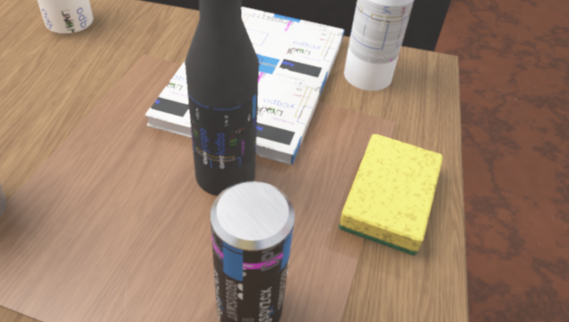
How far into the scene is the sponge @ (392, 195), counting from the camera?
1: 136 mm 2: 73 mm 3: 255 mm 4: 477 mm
4

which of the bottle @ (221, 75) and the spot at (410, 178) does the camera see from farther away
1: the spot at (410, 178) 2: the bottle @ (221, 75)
1

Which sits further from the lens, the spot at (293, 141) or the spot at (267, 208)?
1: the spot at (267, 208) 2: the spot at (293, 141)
2

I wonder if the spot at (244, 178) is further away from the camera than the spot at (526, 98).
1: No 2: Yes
1

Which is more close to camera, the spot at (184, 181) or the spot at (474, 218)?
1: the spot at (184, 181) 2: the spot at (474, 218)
1

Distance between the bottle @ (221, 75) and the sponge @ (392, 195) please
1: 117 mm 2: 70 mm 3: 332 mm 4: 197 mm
4

